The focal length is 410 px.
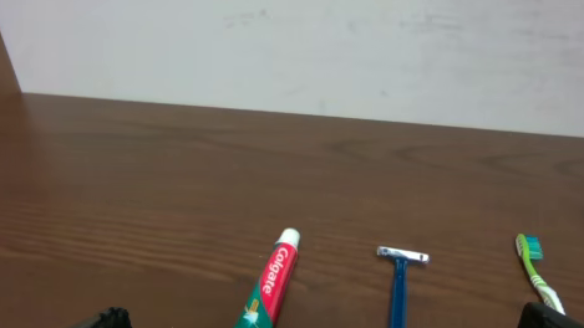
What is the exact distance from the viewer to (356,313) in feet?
0.98

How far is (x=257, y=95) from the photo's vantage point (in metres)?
0.61

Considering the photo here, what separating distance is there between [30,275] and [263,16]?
1.327ft

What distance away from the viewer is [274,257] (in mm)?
323

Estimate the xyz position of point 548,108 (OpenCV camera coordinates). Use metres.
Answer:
(0.364, -0.079, 0.554)

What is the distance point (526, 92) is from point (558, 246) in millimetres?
267

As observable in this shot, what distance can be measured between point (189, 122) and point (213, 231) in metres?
0.26

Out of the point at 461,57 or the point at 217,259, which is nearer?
the point at 217,259

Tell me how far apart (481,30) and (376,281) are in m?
0.38

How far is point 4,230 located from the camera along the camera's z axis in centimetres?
38.6

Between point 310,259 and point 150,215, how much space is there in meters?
0.17

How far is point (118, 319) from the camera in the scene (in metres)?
0.09

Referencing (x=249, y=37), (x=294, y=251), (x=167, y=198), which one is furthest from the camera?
(x=249, y=37)

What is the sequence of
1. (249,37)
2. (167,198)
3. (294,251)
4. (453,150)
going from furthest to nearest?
(249,37)
(453,150)
(167,198)
(294,251)

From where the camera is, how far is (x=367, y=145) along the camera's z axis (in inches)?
21.20

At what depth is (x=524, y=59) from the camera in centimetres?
52.7

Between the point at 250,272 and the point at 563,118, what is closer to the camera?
the point at 250,272

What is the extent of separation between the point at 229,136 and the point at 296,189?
15.8 centimetres

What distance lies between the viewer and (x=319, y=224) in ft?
1.29

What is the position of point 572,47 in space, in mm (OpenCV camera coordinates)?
(366, -152, 511)

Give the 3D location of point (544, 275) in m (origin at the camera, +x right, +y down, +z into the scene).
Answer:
(0.219, 0.097, 0.332)

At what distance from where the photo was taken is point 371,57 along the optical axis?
0.56 metres

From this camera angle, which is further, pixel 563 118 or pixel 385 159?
pixel 563 118
